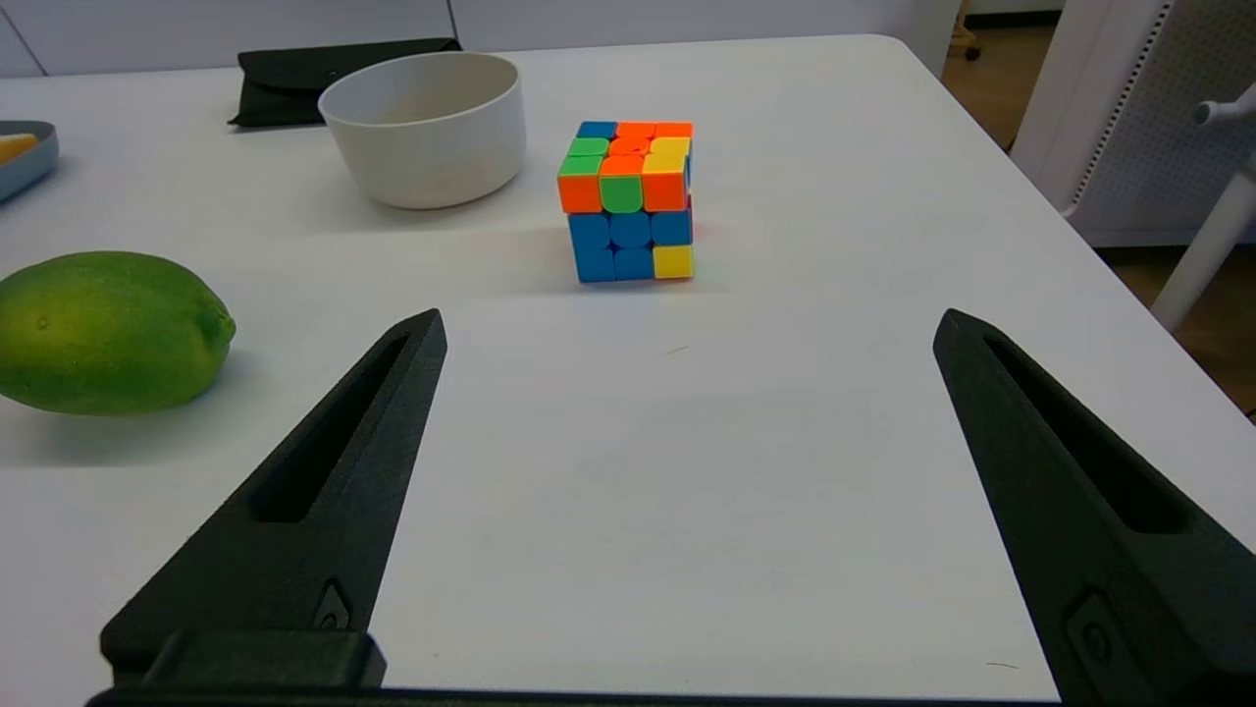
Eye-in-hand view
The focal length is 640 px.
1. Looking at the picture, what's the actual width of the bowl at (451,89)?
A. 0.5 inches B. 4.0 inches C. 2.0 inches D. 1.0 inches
B
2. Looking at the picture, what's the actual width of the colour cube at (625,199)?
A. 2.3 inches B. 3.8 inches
A
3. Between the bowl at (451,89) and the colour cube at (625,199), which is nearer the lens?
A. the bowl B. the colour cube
B
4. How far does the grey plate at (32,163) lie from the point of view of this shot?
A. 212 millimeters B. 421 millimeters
B
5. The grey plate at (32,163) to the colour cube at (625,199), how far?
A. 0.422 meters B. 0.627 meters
A
